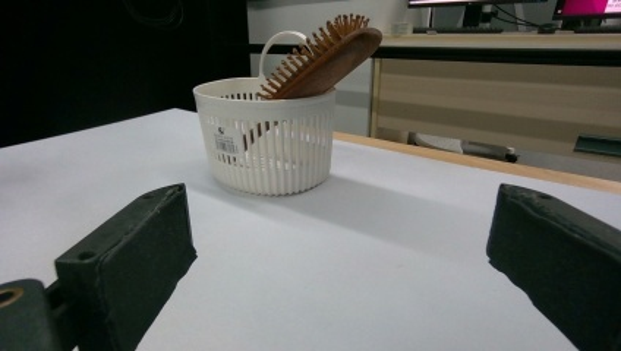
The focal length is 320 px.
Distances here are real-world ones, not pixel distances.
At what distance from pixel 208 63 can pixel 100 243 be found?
1658 mm

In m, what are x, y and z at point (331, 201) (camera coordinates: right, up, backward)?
(0.022, -0.026, -0.320)

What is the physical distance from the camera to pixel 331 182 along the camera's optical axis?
14.16 inches

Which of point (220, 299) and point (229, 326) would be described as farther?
point (220, 299)

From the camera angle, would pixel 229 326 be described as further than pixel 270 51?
No

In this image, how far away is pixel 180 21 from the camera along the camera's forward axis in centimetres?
150.2

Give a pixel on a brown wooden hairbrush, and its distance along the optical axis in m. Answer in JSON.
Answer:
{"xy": [322, 59], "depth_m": 0.256}

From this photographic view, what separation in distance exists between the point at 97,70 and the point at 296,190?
1360 millimetres

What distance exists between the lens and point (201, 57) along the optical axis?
1603 mm

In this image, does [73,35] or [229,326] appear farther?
[73,35]

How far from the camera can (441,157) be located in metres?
0.48

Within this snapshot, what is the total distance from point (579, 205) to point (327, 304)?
26.9cm

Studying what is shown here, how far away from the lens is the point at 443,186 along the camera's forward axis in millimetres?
345

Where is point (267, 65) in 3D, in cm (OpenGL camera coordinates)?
(-22.9, 59.8, -172.0)

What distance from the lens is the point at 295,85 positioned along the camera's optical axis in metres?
0.28

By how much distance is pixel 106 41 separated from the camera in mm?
1292

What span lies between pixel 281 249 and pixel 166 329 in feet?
0.32

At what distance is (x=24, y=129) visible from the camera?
3.730ft

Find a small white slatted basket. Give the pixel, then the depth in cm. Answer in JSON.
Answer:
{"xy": [265, 138], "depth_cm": 30.1}
